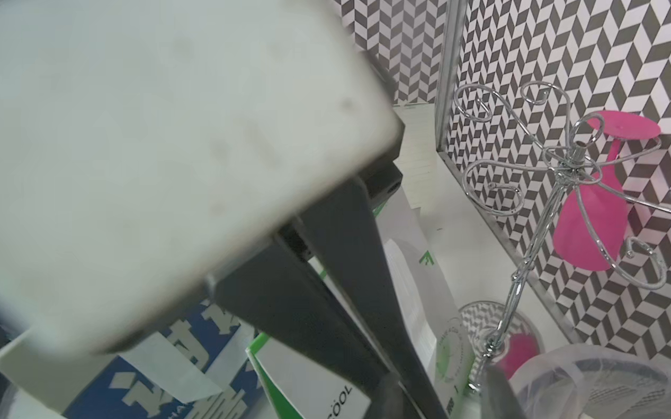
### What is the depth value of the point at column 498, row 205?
65.9 cm

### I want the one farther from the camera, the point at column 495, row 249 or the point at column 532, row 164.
the point at column 495, row 249

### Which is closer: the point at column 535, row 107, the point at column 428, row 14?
the point at column 535, row 107

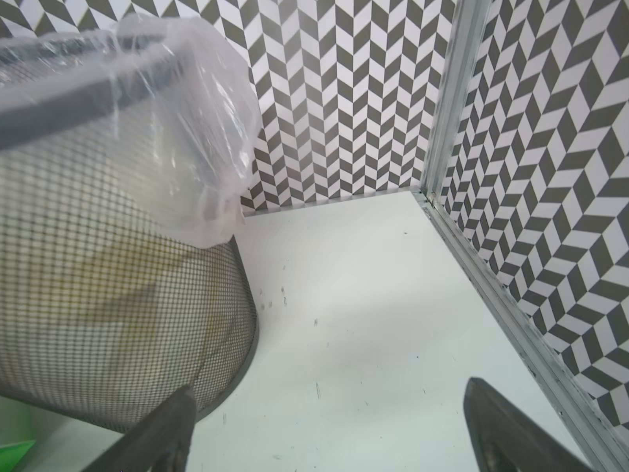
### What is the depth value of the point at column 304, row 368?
30.3 cm

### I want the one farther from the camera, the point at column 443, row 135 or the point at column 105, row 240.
the point at column 443, row 135

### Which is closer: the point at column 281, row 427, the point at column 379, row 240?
the point at column 281, row 427

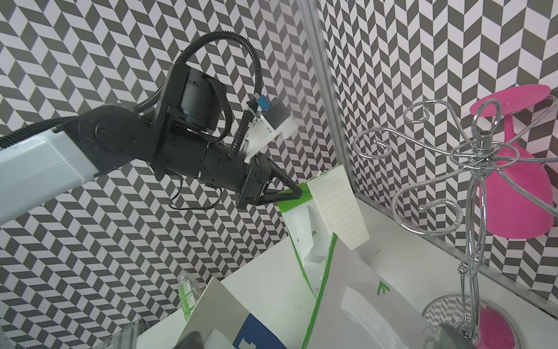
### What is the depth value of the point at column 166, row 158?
34.7 cm

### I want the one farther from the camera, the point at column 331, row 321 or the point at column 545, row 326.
the point at column 545, row 326

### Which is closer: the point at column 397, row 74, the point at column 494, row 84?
the point at column 494, row 84

